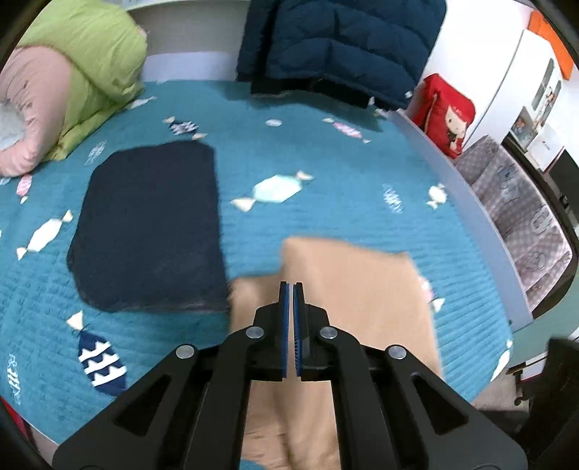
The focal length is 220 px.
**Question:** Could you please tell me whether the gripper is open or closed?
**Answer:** Closed, or very nearly so

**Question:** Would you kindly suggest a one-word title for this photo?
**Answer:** Laundry

**Question:** I'm trying to tell which is farther from the camera, the teal bedspread near (326, 174) or pixel (173, 335).
**Answer:** the teal bedspread near (326, 174)

**Question:** What's the camera's distance to pixel (136, 294)? No need to be exact. Spell it out.
**Answer:** eight inches

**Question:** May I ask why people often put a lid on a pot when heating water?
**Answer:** A lid keeps heat in, so the water boils sooner.

**Question:** how far away is the folded navy garment near (152, 224) from the camera in this shot
No need to be exact. Spell it out.
**Answer:** ten inches

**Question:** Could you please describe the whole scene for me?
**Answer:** A black gripper reaches over a bed with a blue-green cover printed with fish shapes. A tan piece of fabric lies near the gripper, with a folded black item to its left and a dark blue quilted item at the far end. Green and pink bedding sits on the left, and a small red item is on the right.

